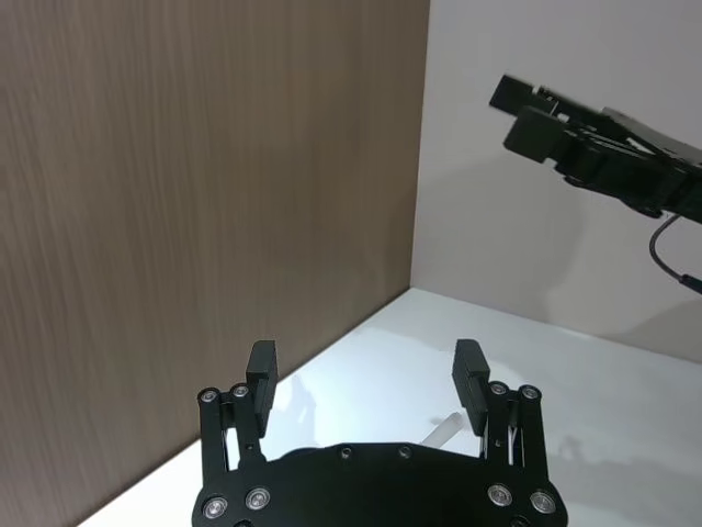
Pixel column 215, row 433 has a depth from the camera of 14 cm.
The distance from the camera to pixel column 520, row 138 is 18 cm.
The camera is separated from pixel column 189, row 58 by 34 cm.
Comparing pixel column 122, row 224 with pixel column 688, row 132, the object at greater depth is pixel column 688, row 132.
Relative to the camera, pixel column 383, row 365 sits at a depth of 58 cm.
